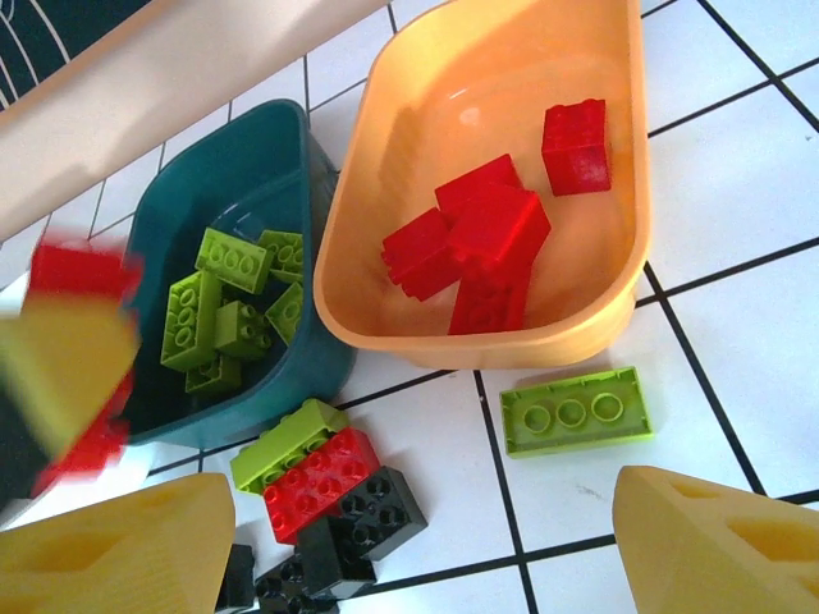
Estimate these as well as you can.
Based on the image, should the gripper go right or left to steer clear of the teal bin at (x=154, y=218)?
right

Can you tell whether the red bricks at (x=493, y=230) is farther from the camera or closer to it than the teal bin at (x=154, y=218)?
closer

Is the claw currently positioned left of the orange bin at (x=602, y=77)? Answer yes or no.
yes

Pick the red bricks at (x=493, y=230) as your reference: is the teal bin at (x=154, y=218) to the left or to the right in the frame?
left

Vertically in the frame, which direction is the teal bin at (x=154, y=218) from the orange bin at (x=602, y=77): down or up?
down

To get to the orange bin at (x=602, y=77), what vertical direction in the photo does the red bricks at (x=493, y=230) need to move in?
up

